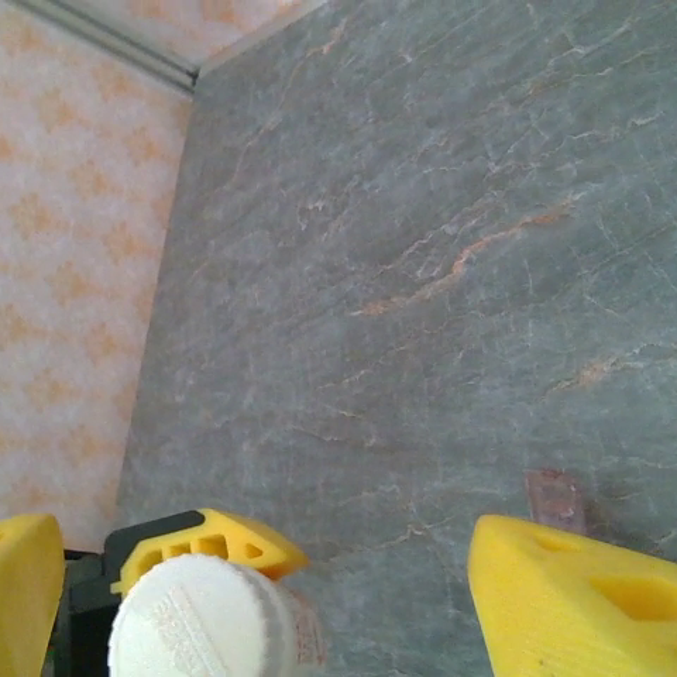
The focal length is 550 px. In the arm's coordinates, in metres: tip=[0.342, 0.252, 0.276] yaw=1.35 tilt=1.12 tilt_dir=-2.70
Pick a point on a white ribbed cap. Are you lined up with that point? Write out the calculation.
White ribbed cap: at (200, 617)
Going straight down, the gripper lands: right of the image
Gap right in the image ≈ -0.048 m
Gap up in the image ≈ -0.019 m
Image right, in the arm's axes = (cos(yaw), sin(yaw)) = (cos(1.35), sin(1.35)) = (0.219, 0.976)
Image up, in the arm's axes = (-sin(yaw), cos(yaw)) = (-0.976, 0.219)
Move = gap right * image right + gap up * image up = -0.048 * (0.219, 0.976) + (-0.019) * (-0.976, 0.219) = (0.008, -0.051) m
Goal = tip + move = (0.342, 0.252) + (0.008, -0.051) = (0.350, 0.201) m
Distance to move = sqrt(0.008^2 + (-0.051)^2) = 0.052 m
Lined up (within 0.02 m)? 0.052 >= 0.02, so no
